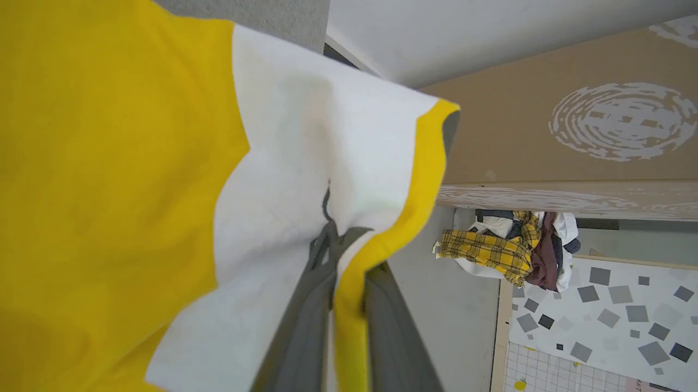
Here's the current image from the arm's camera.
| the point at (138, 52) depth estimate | 13.8 cm |
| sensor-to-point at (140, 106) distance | 13.8 cm |
